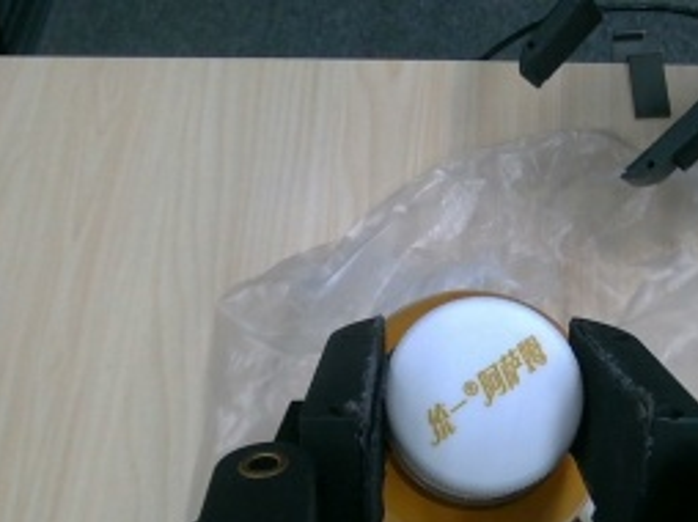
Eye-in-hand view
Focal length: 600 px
1. What depth would a depth sensor at the camera report for the white cap at [485, 391]? Answer in inches.
3.4 inches
2. gripper aperture needed for the white cap at [485, 391]? Answer in inches.
1.1 inches
